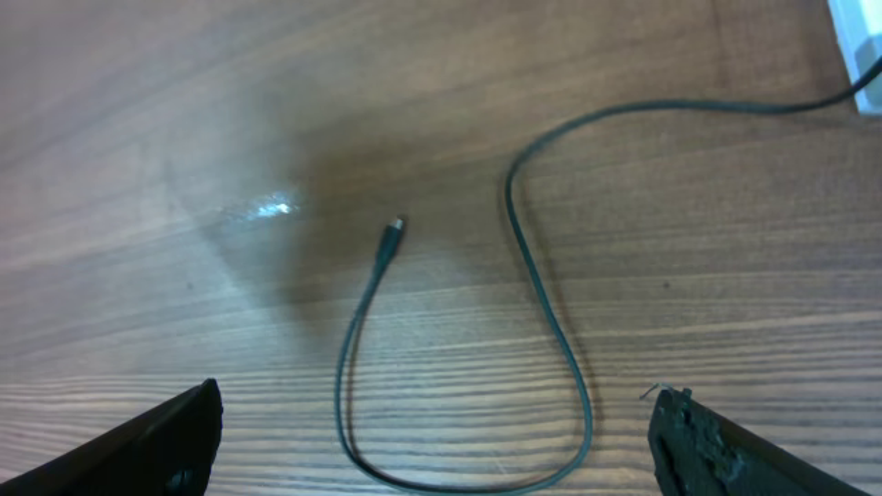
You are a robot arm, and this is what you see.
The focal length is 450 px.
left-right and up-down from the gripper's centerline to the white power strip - 0.20 meters to the right; 0.08 meters up.
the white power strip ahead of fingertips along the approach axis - 0.18 meters.
